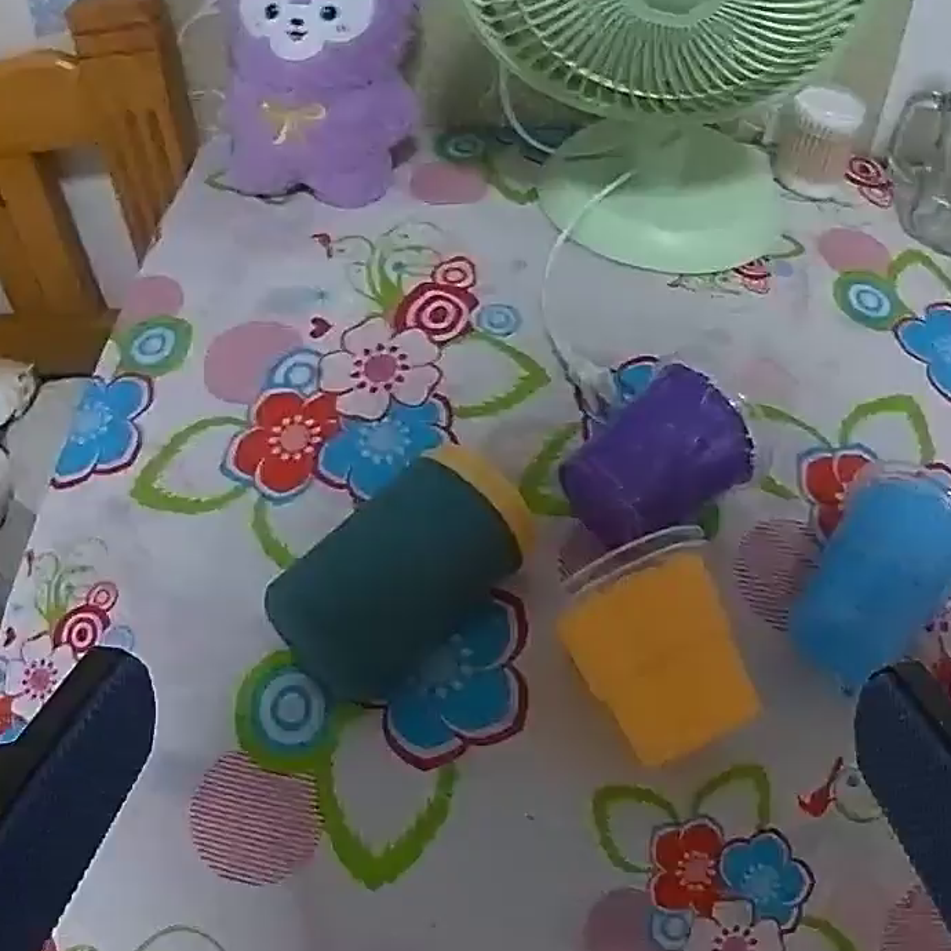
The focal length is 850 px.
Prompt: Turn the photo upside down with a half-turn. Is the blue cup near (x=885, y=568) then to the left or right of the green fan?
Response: left

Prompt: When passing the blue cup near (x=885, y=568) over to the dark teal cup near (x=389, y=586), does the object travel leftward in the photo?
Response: yes

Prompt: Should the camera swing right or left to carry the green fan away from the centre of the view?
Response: left

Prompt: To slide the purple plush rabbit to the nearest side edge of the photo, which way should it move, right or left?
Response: left

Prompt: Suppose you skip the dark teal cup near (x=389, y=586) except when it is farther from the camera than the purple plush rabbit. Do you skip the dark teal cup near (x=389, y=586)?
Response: yes

